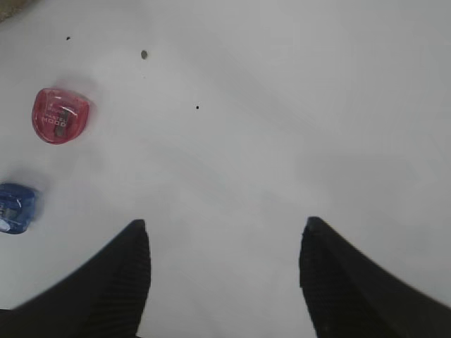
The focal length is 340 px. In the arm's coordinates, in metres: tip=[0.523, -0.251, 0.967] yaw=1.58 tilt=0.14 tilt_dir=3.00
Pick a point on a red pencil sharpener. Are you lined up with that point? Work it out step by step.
Red pencil sharpener: pixel (60, 110)
Spot straight below the gripper: (215, 126)
Error right in the picture: about -0.118 m
Error up in the picture: about 0.017 m
Picture right, in the arm's axes = (cos(yaw), sin(yaw)) = (cos(1.58), sin(1.58)) = (-0.009, 1.000)
Picture up, in the arm's axes = (-sin(yaw), cos(yaw)) = (-1.000, -0.009)
Move = error right * picture right + error up * picture up = -0.118 * (-0.009, 1.000) + 0.017 * (-1.000, -0.009) = (-0.016, -0.118) m
Target = tip + move = (0.523, -0.251) + (-0.016, -0.118) = (0.507, -0.369) m
Length of the move = sqrt((-0.016)^2 + (-0.118)^2) = 0.119 m
Lined up (within 0.02 m)? 0.119 >= 0.02, so no
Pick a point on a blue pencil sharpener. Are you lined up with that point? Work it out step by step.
Blue pencil sharpener: pixel (17, 198)
Spot straight below the gripper: (215, 126)
Error right in the picture: about -0.157 m
Error up in the picture: about -0.053 m
Picture right, in the arm's axes = (cos(yaw), sin(yaw)) = (cos(1.58), sin(1.58)) = (-0.009, 1.000)
Picture up, in the arm's axes = (-sin(yaw), cos(yaw)) = (-1.000, -0.009)
Move = error right * picture right + error up * picture up = -0.157 * (-0.009, 1.000) + (-0.053) * (-1.000, -0.009) = (0.054, -0.157) m
Target = tip + move = (0.523, -0.251) + (0.054, -0.157) = (0.577, -0.408) m
Length of the move = sqrt(0.054^2 + (-0.157)^2) = 0.166 m
Lined up (within 0.02 m)? 0.166 >= 0.02, so no
